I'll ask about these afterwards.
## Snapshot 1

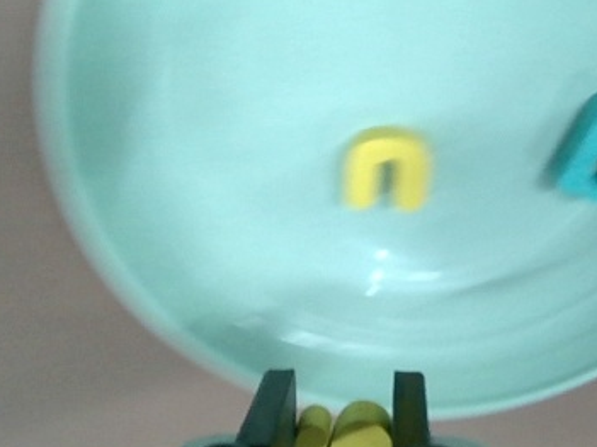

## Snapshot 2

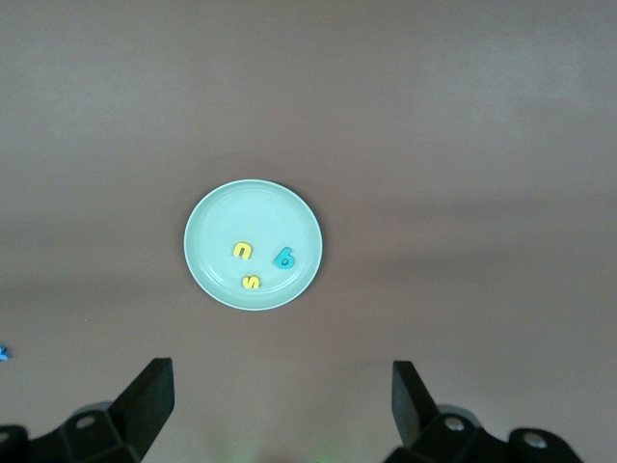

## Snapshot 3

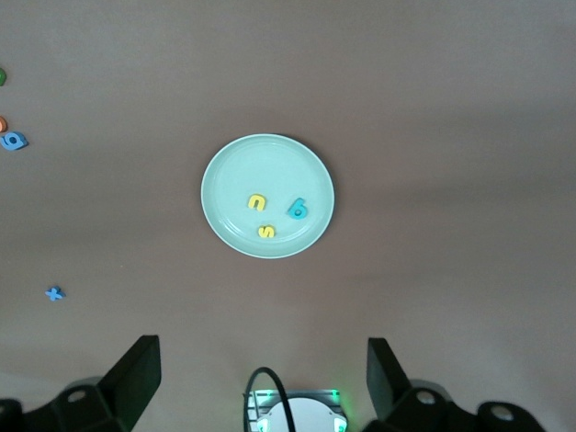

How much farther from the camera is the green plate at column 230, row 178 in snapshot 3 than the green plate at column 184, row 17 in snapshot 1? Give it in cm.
37.0 centimeters
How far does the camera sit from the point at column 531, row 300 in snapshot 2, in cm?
61.2 centimeters
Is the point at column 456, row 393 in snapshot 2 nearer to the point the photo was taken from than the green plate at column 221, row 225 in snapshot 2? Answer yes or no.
no
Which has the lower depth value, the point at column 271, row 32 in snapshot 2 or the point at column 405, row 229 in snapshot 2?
the point at column 271, row 32 in snapshot 2
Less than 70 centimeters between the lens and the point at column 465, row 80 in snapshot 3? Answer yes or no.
yes
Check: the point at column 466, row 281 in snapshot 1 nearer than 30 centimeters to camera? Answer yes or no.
yes
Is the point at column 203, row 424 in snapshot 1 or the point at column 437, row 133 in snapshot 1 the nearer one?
the point at column 437, row 133 in snapshot 1
